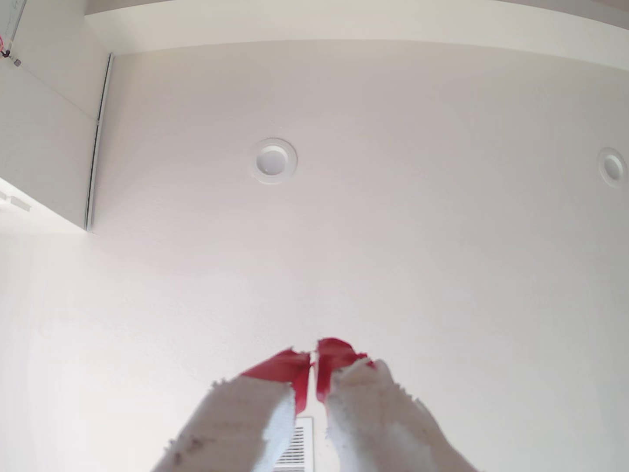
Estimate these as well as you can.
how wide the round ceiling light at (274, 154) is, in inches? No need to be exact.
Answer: Somewhere near 2 in.
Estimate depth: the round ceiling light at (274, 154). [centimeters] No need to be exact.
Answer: Close to 55 cm.
